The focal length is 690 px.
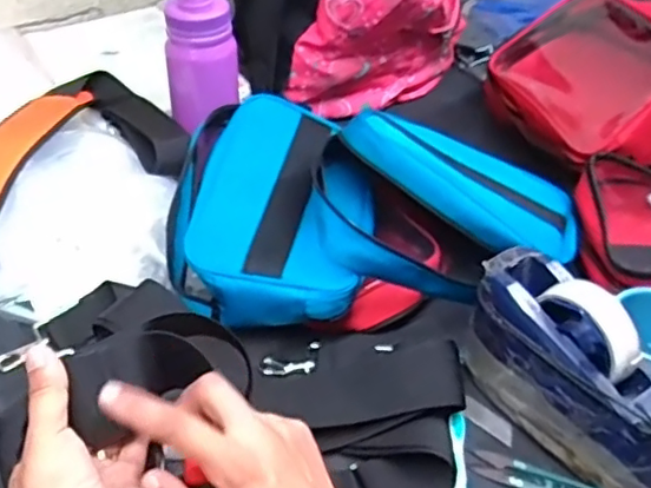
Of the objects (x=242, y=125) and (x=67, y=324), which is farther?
(x=242, y=125)

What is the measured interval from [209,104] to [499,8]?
0.639m

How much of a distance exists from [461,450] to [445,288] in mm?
135

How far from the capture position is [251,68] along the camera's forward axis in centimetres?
89.5

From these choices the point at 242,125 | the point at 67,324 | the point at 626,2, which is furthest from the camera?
the point at 626,2

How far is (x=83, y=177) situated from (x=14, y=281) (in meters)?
0.128

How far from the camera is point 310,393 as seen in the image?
1.952 feet

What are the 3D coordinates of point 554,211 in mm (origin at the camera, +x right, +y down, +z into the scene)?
(235, -34, 734)

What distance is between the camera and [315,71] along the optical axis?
2.839 feet

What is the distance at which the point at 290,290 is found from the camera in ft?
1.941

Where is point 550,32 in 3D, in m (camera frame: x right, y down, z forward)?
(0.311, -0.297, 0.981)

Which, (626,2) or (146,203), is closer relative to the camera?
(146,203)

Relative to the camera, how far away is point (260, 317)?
23.88 inches

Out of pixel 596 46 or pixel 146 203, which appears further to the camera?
pixel 596 46

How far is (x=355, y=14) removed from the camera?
79.9 cm

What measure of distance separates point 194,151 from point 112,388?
409 millimetres

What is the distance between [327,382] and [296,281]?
0.303ft

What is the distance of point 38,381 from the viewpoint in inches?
14.18

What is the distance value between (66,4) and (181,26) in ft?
1.668

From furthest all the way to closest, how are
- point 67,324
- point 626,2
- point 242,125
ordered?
1. point 626,2
2. point 242,125
3. point 67,324

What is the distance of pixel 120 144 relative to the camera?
74.7 cm

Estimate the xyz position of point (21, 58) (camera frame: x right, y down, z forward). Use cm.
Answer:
(-43.2, -26.4, 95.1)

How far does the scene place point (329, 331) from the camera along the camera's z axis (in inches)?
25.58
